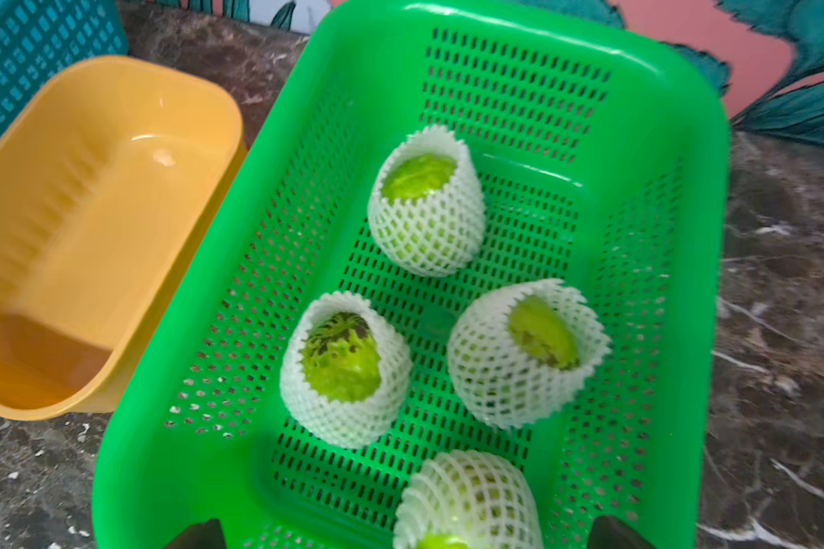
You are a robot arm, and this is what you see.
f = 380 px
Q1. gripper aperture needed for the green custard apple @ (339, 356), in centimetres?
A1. ~4.0 cm.

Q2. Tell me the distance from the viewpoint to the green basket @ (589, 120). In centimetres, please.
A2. ~28.3 cm.

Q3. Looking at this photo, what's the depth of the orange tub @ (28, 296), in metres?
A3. ~0.297 m.

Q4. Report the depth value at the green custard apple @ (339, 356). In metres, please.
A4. ~0.202 m.

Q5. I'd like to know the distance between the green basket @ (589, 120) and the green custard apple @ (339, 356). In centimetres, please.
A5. ~25.0 cm.

